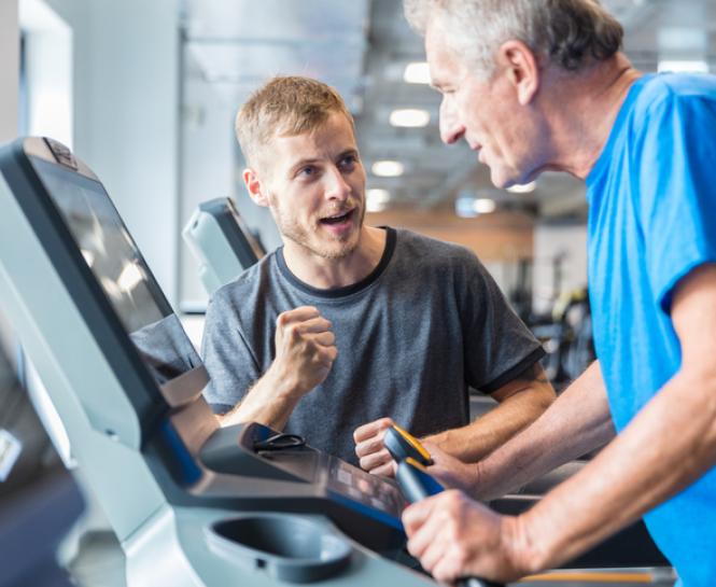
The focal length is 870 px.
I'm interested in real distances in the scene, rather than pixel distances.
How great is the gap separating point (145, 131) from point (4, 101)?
1849 millimetres

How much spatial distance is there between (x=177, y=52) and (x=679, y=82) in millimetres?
4013

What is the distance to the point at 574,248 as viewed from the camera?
16.0 metres

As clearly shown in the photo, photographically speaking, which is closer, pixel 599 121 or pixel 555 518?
pixel 555 518

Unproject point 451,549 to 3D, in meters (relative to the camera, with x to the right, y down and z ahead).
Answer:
(0.09, 0.24, 0.82)

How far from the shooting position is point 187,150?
6586 mm

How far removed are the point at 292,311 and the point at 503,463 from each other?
1.29 ft

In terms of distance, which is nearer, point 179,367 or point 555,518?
point 555,518

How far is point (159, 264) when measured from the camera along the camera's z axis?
4.61 m

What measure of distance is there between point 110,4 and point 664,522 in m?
4.05

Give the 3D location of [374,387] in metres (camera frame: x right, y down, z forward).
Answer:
(0.03, 0.17, 1.62)

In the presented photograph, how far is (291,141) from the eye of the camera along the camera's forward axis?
161 centimetres

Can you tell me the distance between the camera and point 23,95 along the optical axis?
3869 mm

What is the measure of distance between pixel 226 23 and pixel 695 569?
451 cm

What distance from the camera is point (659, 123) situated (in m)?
0.91

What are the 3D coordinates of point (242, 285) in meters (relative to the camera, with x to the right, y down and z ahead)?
(-0.23, -0.01, 1.72)

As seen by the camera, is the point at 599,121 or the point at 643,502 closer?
the point at 643,502

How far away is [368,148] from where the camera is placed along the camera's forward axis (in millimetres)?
11422

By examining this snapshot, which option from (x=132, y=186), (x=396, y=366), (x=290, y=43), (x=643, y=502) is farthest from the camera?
(x=290, y=43)

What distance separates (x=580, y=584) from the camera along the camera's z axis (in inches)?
149

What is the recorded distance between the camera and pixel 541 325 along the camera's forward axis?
33.5ft

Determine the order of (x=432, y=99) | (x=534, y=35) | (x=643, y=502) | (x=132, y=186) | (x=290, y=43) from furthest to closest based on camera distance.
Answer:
(x=432, y=99)
(x=290, y=43)
(x=132, y=186)
(x=534, y=35)
(x=643, y=502)

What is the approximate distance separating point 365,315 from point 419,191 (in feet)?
52.6
